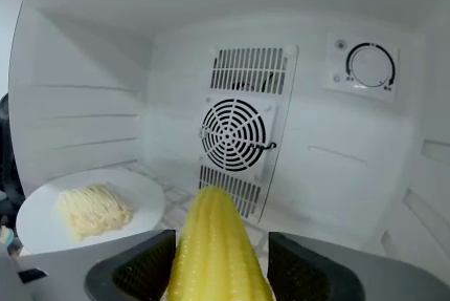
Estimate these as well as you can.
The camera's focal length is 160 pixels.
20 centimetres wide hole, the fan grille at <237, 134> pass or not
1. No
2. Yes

2

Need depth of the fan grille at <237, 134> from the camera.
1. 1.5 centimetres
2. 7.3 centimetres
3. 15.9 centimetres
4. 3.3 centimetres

3

